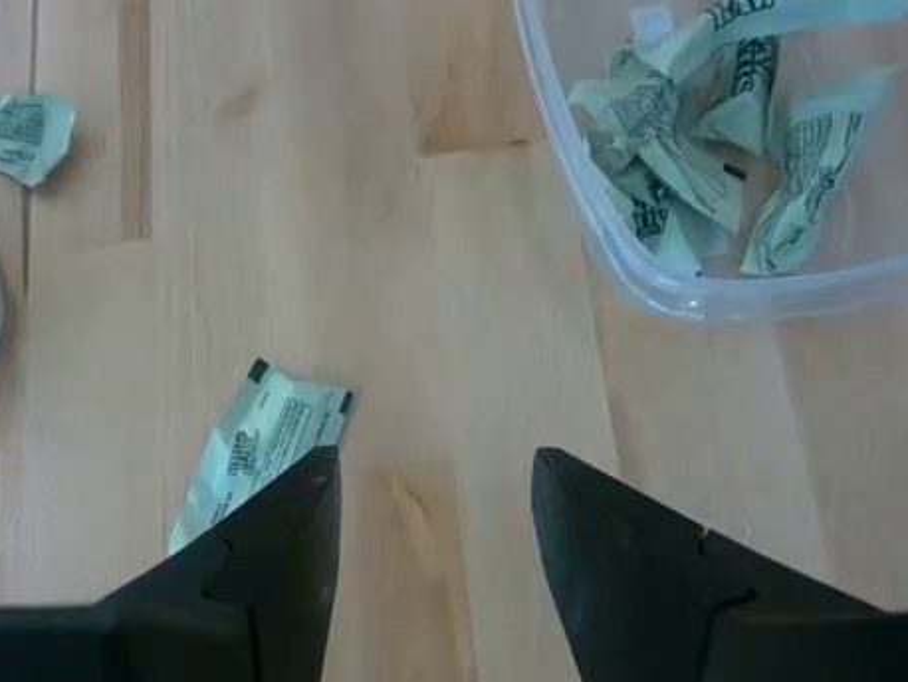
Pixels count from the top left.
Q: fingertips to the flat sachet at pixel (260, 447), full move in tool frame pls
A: Left: 4.4 cm, then down: 2.8 cm, then forward: 6.4 cm.
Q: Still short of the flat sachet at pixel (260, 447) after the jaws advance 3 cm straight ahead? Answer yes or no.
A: Yes.
